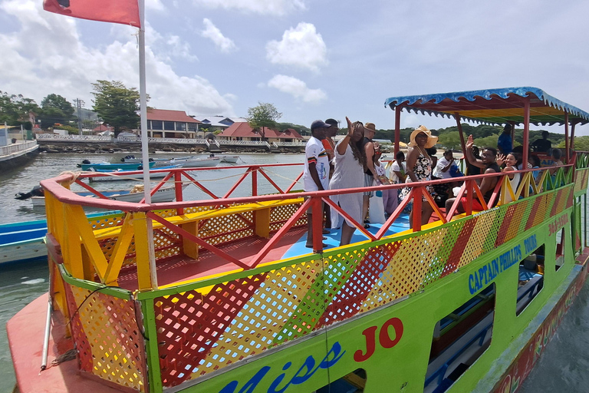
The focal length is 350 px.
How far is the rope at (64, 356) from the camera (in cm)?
240.6
